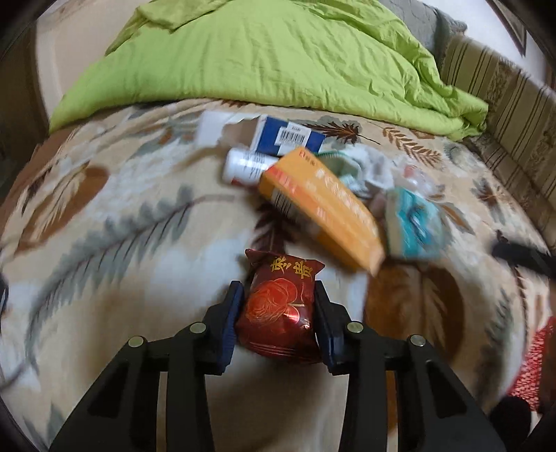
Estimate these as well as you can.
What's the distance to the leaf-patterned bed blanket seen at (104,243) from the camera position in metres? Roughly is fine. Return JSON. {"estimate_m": 0.14}
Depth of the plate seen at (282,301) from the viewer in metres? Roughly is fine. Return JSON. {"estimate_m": null}
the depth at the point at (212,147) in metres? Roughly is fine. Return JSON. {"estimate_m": 0.20}
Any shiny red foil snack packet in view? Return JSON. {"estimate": true}
